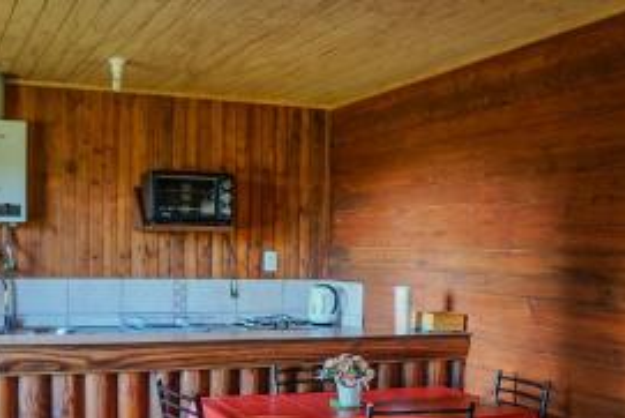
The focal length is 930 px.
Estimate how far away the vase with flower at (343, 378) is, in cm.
355.9
